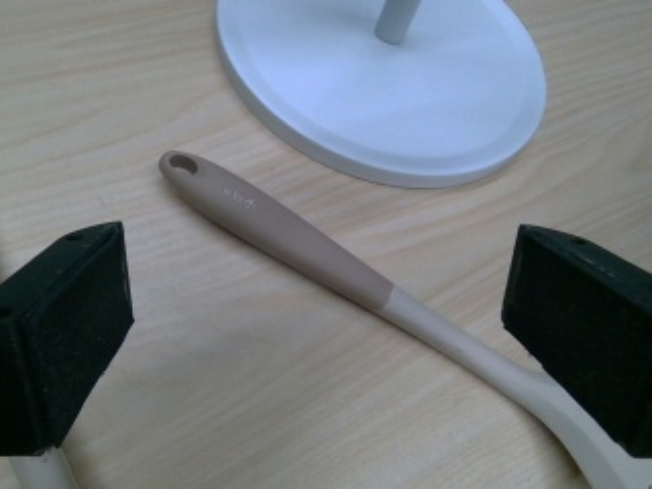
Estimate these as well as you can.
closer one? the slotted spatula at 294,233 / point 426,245 the slotted spatula at 294,233
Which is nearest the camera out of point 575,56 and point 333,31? point 333,31
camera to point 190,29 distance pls approximately 24.8 centimeters
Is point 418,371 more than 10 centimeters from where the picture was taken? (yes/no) yes
